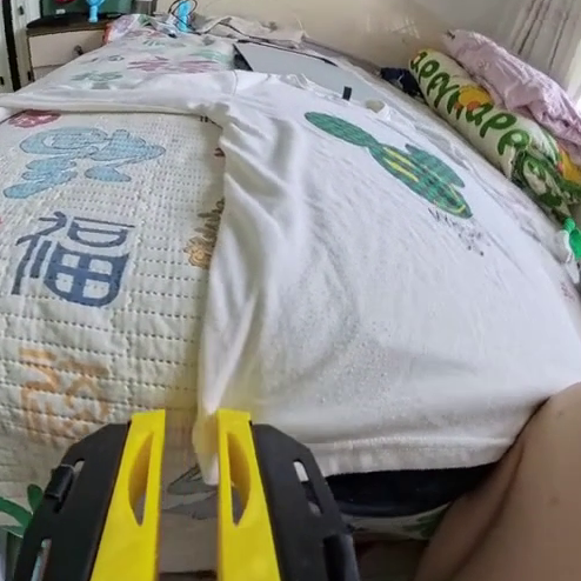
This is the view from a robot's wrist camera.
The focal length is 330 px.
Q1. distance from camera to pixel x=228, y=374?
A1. Its depth is about 276 millimetres.

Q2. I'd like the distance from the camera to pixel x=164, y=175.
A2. The depth is 482 millimetres.

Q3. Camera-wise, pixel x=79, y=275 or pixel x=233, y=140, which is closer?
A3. Pixel x=79, y=275 is closer.

